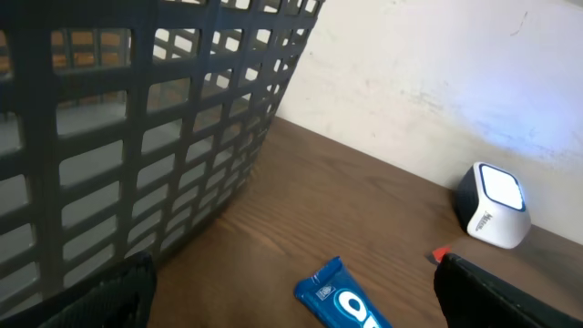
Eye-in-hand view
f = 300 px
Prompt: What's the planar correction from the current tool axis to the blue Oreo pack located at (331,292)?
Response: Right: 1.4 inches; down: 6.1 inches.

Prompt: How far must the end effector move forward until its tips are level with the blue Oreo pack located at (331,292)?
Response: 4.8 inches.

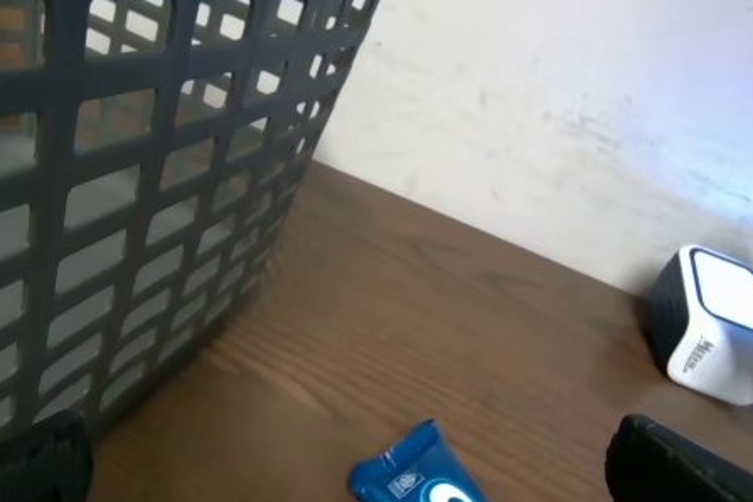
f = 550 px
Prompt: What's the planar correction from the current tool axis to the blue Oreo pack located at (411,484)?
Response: Right: 1.3 inches; down: 6.0 inches.

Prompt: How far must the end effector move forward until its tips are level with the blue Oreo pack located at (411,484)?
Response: 4.9 inches.

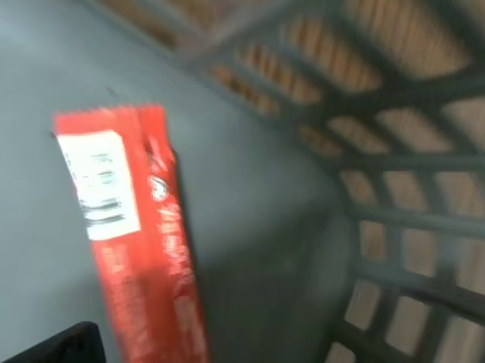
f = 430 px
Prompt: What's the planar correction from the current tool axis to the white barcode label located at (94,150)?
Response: Left: 2.5 inches; up: 1.1 inches.

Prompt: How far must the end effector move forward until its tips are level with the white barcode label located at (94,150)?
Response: 2.1 inches.

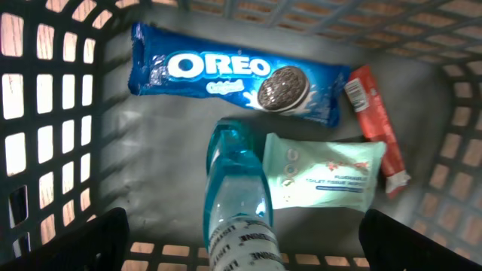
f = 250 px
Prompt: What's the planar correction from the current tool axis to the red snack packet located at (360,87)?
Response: Right: 4.7 inches; up: 0.3 inches.

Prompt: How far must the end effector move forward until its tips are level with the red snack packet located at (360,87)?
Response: 6.7 inches.

